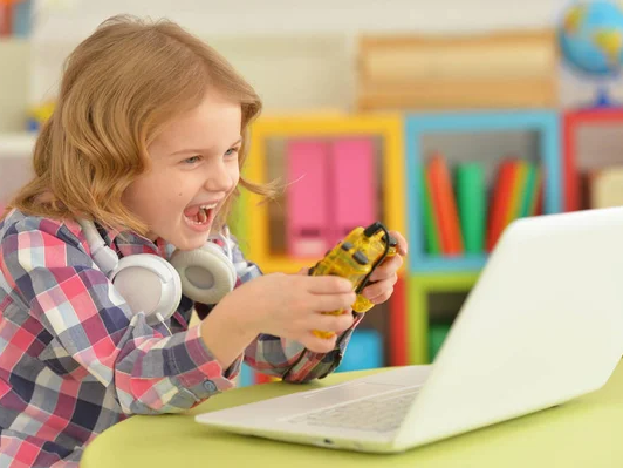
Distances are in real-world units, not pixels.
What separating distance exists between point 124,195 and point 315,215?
10.1 feet

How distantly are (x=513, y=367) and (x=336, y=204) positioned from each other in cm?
362

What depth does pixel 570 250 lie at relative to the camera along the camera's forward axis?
4.40 feet

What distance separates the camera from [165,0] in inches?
228

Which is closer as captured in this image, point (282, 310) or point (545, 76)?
point (282, 310)

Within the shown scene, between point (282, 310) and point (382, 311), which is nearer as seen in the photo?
point (282, 310)

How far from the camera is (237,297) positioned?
156 cm

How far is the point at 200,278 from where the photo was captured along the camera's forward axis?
2119 millimetres

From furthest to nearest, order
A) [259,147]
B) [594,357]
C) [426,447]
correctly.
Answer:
[259,147] > [594,357] > [426,447]

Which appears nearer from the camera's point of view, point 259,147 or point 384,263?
point 384,263

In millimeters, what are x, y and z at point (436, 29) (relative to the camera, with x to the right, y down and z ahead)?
(382, -624, 5761)

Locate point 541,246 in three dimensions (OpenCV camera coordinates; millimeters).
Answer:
(156, 9, 1277)

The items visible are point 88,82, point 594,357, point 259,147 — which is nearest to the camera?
point 594,357

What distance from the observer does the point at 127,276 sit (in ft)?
6.15

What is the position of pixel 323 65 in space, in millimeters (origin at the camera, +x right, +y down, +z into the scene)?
(38, -514, 5743)

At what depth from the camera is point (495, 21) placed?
5718 millimetres

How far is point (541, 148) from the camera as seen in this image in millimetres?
5246

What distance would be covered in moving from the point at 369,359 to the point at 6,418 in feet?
10.6

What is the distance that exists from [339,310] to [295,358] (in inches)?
22.1

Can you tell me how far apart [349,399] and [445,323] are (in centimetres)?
384

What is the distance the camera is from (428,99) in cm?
517

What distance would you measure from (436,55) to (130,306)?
336cm

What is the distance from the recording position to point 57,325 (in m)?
1.76
